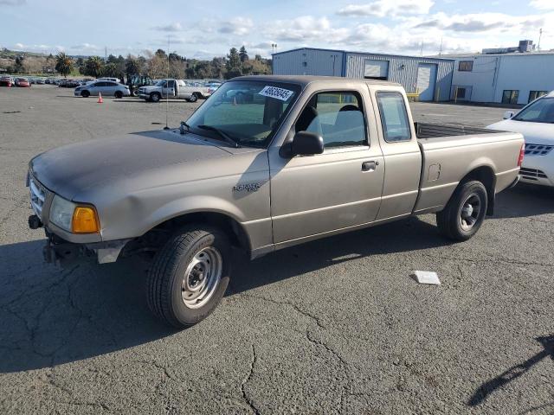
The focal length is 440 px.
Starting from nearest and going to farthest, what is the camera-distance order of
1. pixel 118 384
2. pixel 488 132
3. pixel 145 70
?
pixel 118 384, pixel 488 132, pixel 145 70

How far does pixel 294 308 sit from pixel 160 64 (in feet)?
249

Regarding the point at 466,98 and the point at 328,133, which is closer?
the point at 328,133

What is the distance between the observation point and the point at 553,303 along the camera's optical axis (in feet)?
13.4

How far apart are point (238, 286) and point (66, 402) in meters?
1.83

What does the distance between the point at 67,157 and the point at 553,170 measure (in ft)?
23.5

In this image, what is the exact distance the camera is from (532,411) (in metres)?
2.74

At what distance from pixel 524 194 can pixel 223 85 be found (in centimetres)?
623

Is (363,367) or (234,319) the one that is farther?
(234,319)

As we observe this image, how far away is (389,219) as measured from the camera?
473 cm

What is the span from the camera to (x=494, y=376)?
3.05m

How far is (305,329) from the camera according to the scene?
353cm

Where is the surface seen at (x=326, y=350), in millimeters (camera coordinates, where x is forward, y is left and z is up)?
(3268, -368, -1059)

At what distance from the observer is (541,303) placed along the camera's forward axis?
4.07 m

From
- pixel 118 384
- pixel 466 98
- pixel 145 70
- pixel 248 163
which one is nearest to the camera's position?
pixel 118 384

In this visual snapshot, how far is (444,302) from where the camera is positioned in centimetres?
406

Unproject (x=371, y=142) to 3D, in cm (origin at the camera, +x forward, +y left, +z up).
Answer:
(434, -93, 64)

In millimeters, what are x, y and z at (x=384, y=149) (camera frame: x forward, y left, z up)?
(4414, -1077, 584)

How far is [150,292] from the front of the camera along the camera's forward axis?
10.7 feet

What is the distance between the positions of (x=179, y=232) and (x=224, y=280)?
0.63 m

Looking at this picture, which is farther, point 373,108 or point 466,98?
point 466,98

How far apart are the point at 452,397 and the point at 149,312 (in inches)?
93.4

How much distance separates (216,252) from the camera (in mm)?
3561
